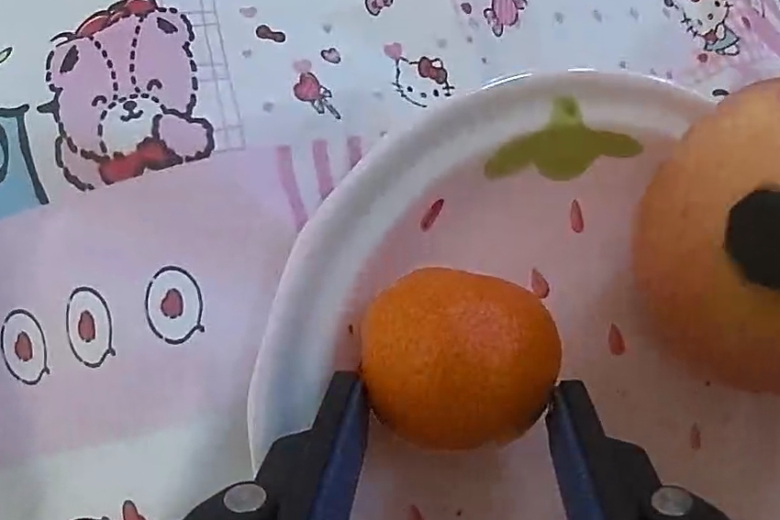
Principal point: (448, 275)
Estimate the camera-relative 3D coordinates of the small round orange mandarin. Units: cm. Axes: x right, y up, z forward.
(0.1, -2.1, 10.7)
